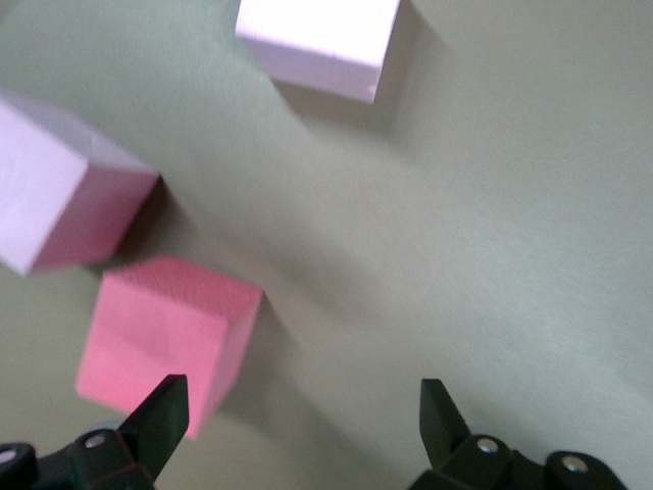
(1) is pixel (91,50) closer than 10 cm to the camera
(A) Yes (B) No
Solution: (B)
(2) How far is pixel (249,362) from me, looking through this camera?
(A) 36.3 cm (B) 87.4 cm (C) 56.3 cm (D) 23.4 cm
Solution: (D)
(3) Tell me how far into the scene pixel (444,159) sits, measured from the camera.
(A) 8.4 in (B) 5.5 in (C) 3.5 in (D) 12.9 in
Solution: (A)
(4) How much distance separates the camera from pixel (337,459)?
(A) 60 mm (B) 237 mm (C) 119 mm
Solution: (B)
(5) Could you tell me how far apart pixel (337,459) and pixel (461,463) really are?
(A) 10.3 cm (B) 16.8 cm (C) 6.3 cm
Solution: (B)
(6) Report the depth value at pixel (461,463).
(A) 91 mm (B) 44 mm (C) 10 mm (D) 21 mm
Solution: (A)
